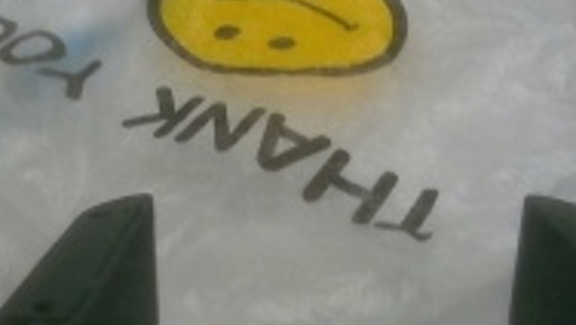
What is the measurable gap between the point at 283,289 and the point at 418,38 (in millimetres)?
138

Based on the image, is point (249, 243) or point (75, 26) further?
point (75, 26)

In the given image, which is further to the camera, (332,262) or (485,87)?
(485,87)

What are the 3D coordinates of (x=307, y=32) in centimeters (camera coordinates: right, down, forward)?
(0.9, -5.9, 30.5)

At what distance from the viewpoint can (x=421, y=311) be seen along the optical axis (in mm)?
208

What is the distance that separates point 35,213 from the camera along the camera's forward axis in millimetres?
246

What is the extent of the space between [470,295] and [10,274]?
0.508ft

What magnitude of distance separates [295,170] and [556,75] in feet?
0.383

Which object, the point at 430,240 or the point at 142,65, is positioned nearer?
the point at 430,240

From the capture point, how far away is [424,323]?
0.205 m

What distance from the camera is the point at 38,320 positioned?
68 mm

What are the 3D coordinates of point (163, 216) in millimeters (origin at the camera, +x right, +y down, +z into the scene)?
(-45, 20, 241)

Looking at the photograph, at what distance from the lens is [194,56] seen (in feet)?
0.980

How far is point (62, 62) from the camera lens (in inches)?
12.09

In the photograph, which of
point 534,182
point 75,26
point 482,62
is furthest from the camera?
point 75,26

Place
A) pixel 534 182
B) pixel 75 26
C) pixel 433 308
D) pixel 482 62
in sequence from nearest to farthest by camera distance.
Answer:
pixel 433 308
pixel 534 182
pixel 482 62
pixel 75 26

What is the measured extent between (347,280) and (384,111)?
0.077 m

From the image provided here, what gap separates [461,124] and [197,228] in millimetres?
108

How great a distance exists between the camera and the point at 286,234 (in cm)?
23.2

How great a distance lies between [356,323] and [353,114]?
0.293 feet

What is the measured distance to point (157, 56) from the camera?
0.302 metres

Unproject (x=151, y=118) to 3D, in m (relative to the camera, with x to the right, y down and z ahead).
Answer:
(-0.056, -0.018, 0.276)

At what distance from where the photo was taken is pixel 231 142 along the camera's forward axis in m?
0.261
